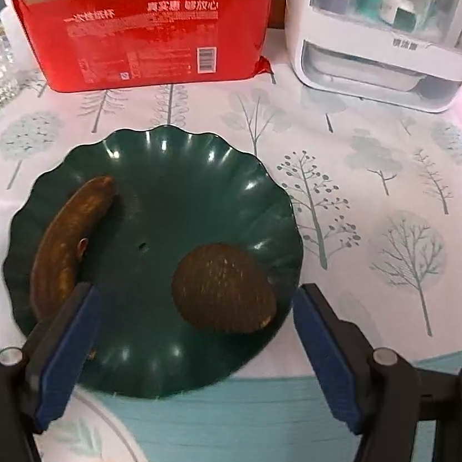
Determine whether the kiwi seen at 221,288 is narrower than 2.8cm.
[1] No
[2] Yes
1
